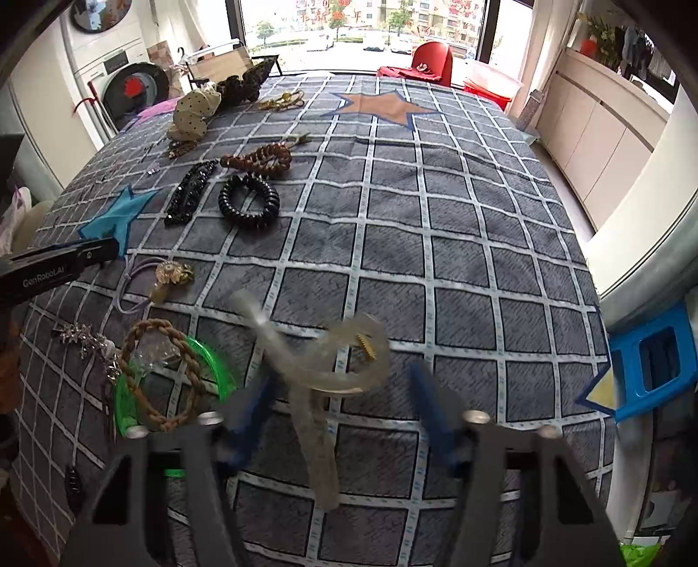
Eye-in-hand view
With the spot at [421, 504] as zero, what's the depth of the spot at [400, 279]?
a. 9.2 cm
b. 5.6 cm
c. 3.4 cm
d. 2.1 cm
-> b
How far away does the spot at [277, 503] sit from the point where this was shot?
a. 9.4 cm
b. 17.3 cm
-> a
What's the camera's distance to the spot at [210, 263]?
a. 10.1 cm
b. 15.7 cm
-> b
